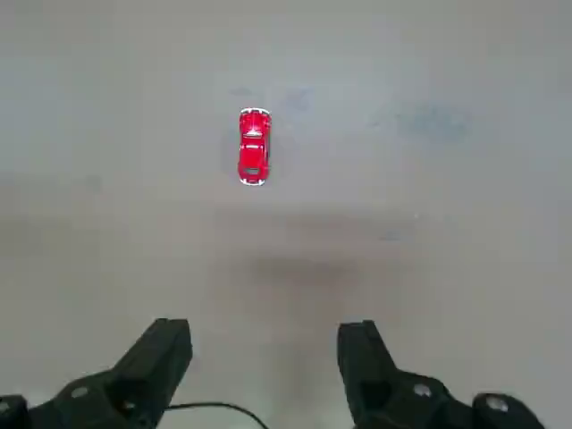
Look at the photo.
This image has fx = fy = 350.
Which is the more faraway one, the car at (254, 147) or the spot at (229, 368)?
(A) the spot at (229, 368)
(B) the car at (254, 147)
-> (A) the spot at (229, 368)
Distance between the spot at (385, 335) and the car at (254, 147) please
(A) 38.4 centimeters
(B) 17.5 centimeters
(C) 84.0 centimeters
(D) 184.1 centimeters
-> (A) 38.4 centimeters
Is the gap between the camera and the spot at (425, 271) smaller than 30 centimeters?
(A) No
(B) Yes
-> (A) No
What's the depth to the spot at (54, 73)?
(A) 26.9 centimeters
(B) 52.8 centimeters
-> (B) 52.8 centimeters
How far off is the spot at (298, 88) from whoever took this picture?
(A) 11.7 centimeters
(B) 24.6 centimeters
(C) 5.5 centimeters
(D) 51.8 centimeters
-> (D) 51.8 centimeters
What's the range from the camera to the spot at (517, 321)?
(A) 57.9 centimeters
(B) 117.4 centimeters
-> (A) 57.9 centimeters
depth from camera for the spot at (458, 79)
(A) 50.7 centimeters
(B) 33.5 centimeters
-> (A) 50.7 centimeters
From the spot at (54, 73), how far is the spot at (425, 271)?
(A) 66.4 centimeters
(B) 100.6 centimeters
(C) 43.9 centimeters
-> (A) 66.4 centimeters
